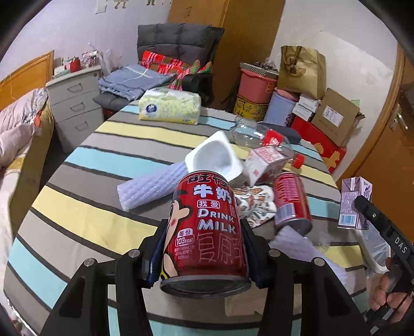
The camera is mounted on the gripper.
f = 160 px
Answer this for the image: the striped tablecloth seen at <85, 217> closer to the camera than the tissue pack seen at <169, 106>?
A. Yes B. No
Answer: A. Yes
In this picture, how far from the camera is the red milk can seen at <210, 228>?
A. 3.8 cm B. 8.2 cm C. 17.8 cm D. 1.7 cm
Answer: B. 8.2 cm
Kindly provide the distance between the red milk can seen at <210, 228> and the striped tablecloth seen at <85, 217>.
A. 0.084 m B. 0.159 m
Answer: B. 0.159 m
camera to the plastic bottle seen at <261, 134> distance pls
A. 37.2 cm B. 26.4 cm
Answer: B. 26.4 cm
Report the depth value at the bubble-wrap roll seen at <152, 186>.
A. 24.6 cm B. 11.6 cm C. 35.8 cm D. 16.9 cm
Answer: D. 16.9 cm
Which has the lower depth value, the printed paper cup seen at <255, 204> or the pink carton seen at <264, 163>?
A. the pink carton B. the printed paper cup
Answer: B. the printed paper cup
